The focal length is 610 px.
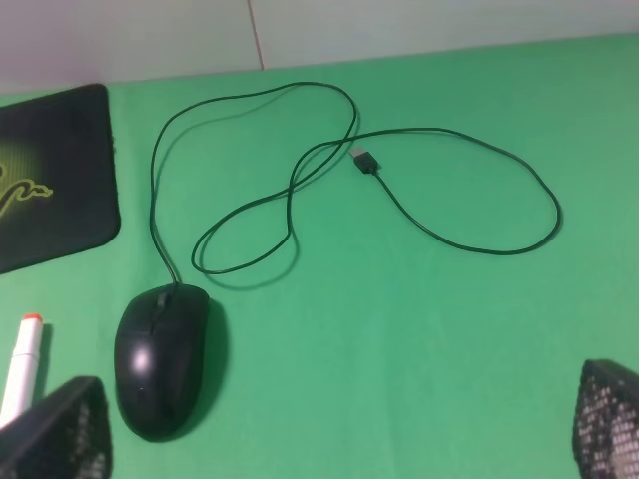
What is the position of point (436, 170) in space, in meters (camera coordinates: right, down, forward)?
(0.102, -0.063, 0.541)

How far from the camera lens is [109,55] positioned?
0.640 m

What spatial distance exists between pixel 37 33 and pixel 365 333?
458 millimetres

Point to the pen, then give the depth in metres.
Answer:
[22, 364], 0.420 metres

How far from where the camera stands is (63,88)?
2.187 ft

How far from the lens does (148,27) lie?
0.618 metres

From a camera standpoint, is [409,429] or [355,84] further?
[355,84]

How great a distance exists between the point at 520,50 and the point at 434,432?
0.445 m

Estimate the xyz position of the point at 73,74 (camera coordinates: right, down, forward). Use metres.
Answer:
(-0.264, -0.177, 0.654)

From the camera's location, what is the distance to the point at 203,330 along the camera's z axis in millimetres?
422

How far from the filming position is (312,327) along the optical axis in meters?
0.440

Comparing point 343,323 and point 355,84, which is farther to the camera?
point 355,84

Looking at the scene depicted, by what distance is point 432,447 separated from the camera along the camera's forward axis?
377 mm

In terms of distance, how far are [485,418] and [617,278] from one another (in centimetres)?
15.5

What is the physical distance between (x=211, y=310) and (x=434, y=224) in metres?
0.193

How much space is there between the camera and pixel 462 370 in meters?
0.410

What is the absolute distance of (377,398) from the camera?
40.1cm
